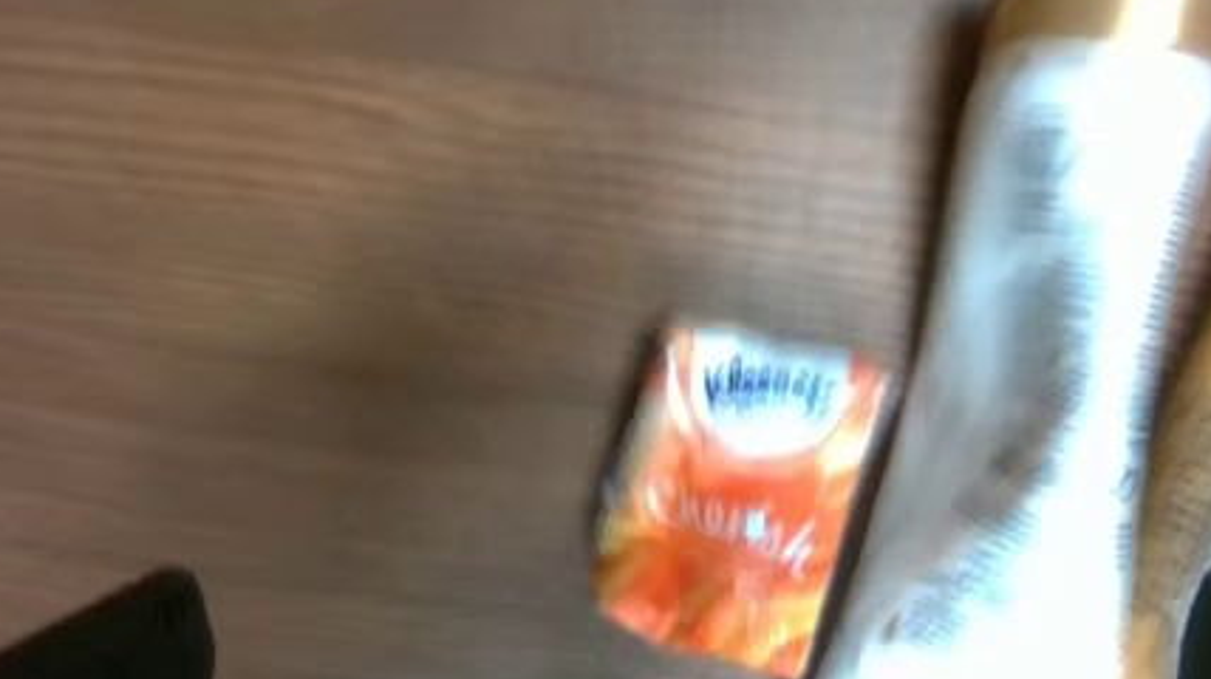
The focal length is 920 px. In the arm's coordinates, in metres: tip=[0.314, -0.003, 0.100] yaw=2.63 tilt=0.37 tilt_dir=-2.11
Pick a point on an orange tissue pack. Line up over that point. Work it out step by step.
Orange tissue pack: at (731, 488)
Going straight down, the gripper lands at: (672, 410)
Error right in the picture ≈ 0.013 m
Error up in the picture ≈ -0.017 m
Picture right, in the arm's axes = (cos(yaw), sin(yaw)) = (cos(2.63), sin(2.63)) = (-0.872, 0.490)
Picture up, in the arm's axes = (-sin(yaw), cos(yaw)) = (-0.490, -0.872)
Move = error right · picture right + error up · picture up = 0.013 · (-0.872, 0.490) + (-0.017) · (-0.490, -0.872) = (-0.003, 0.021) m
New position = tip + move = (0.314, -0.003) + (-0.003, 0.021) = (0.311, 0.018) m
Length of the move = √((-0.003)² + 0.021²) = 0.021 m
Lined up before the move (within 0.02 m)? 0.021 ≥ 0.02, so no
